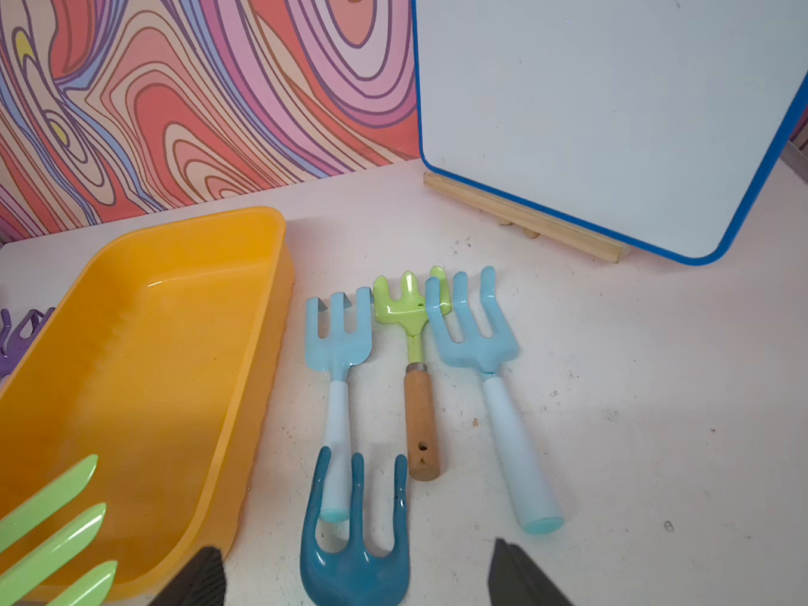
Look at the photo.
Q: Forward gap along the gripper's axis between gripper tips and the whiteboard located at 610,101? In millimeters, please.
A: 261mm
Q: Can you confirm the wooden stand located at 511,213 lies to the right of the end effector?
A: yes
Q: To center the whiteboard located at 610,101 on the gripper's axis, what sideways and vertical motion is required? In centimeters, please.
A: 17.2cm to the right; 10.1cm up
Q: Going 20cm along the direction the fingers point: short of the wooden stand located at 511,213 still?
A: yes
